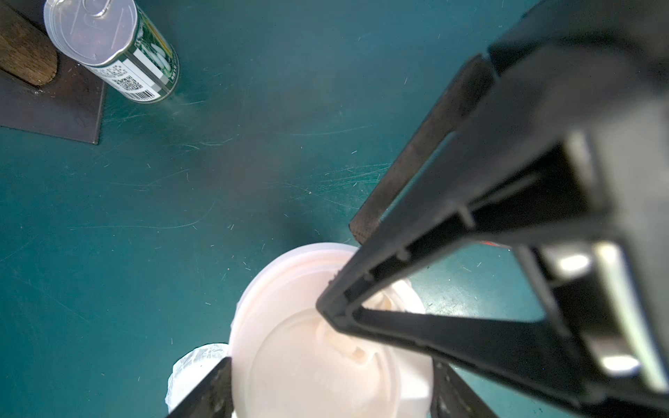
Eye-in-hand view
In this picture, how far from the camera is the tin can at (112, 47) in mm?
Somewhere near 196 mm.
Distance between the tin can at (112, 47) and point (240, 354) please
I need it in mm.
The distance is about 261 mm.
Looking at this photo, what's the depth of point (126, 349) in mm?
I'd say 260 mm.
